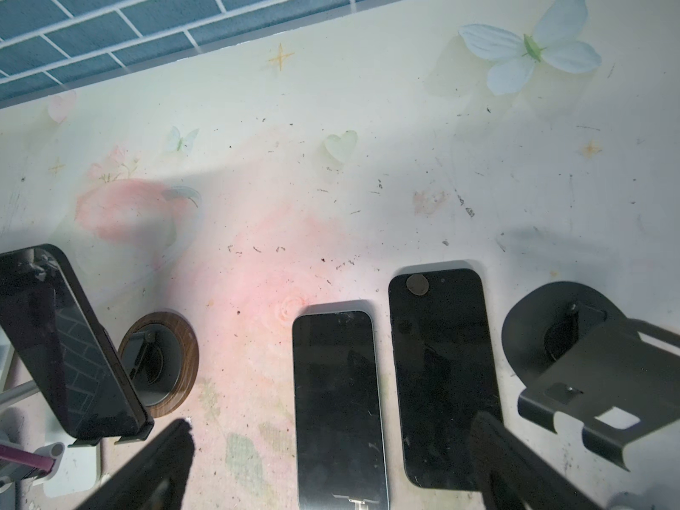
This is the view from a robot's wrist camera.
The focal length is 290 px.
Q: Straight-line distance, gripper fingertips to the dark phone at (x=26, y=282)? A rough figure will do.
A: around 22 centimeters
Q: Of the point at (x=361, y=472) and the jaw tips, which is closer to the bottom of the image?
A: the point at (x=361, y=472)
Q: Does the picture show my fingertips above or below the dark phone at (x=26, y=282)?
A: below
